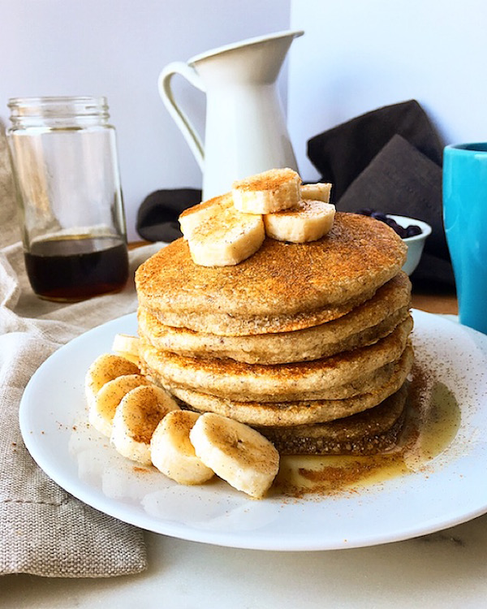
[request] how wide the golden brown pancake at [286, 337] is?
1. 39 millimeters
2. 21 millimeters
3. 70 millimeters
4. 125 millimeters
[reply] 4.
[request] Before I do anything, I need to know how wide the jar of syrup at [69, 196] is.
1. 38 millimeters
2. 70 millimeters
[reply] 2.
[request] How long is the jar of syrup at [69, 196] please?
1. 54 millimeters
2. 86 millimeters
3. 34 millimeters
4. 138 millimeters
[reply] 4.
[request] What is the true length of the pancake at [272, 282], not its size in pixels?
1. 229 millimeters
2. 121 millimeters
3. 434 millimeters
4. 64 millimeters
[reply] 2.
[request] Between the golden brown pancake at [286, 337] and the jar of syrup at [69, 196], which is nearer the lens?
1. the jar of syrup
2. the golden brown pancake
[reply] 2.
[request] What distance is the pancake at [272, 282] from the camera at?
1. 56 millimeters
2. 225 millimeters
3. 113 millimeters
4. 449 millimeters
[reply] 4.
